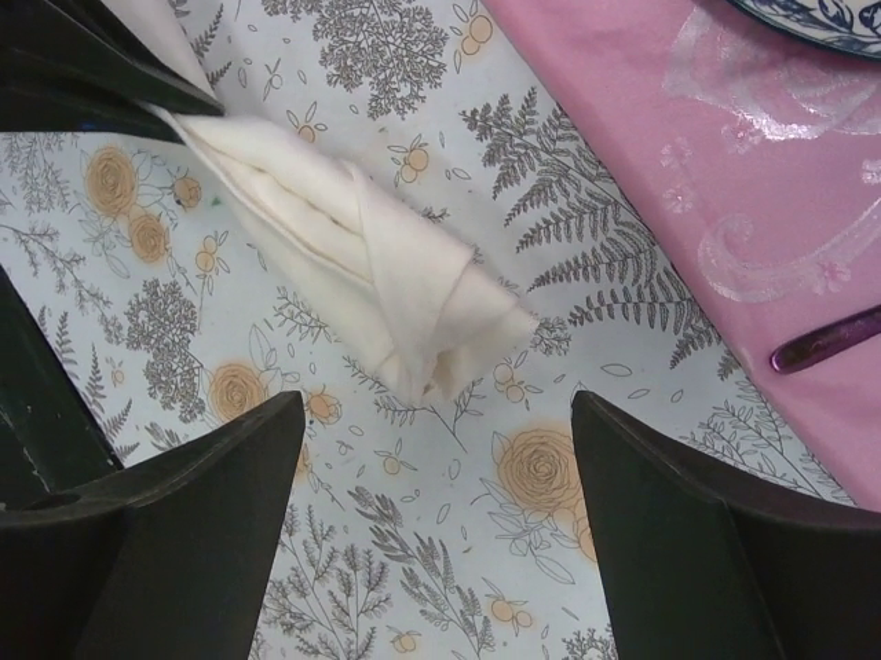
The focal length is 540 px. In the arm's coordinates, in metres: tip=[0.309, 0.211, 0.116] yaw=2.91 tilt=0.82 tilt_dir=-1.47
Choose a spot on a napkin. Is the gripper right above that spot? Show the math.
Napkin: pixel (427, 322)
Where the gripper would land: (487, 372)
Gap right in the image ≈ -0.017 m
Gap up in the image ≈ 0.020 m
Image right, in the arm's axes = (cos(yaw), sin(yaw)) = (cos(2.91), sin(2.91)) = (-0.973, 0.230)
Image up, in the arm's axes = (-sin(yaw), cos(yaw)) = (-0.230, -0.973)
Move = gap right · image right + gap up · image up = -0.017 · (-0.973, 0.230) + 0.020 · (-0.230, -0.973) = (0.012, -0.023) m
Target = tip + move = (0.309, 0.211) + (0.012, -0.023) = (0.321, 0.188) m
Distance to move = √(0.012² + (-0.023)²) = 0.026 m
Lined up (within 0.02 m)? 0.026 ≥ 0.02, so no
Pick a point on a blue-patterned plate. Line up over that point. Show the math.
Blue-patterned plate: pixel (845, 26)
Where the gripper would land: (487, 372)
Gap right in the image ≈ 0.112 m
Gap up in the image ≈ 0.115 m
Image right, in the arm's axes = (cos(yaw), sin(yaw)) = (cos(2.91), sin(2.91)) = (-0.973, 0.230)
Image up, in the arm's axes = (-sin(yaw), cos(yaw)) = (-0.230, -0.973)
Move = gap right · image right + gap up · image up = 0.112 · (-0.973, 0.230) + 0.115 · (-0.230, -0.973) = (-0.135, -0.086) m
Target = tip + move = (0.309, 0.211) + (-0.135, -0.086) = (0.174, 0.125) m
Distance to move = √((-0.135)² + (-0.086)²) = 0.160 m
Lined up before moving (within 0.02 m)? 0.160 ≥ 0.02, so no
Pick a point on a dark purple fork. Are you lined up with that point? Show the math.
Dark purple fork: pixel (815, 347)
Where the gripper would land: (487, 372)
Gap right in the image ≈ 0.116 m
Gap up in the image ≈ 0.009 m
Image right, in the arm's axes = (cos(yaw), sin(yaw)) = (cos(2.91), sin(2.91)) = (-0.973, 0.230)
Image up, in the arm's axes = (-sin(yaw), cos(yaw)) = (-0.230, -0.973)
Move = gap right · image right + gap up · image up = 0.116 · (-0.973, 0.230) + 0.009 · (-0.230, -0.973) = (-0.115, 0.018) m
Target = tip + move = (0.309, 0.211) + (-0.115, 0.018) = (0.194, 0.229) m
Distance to move = √((-0.115)² + 0.018²) = 0.116 m
Lined up (within 0.02 m)? 0.116 ≥ 0.02, so no
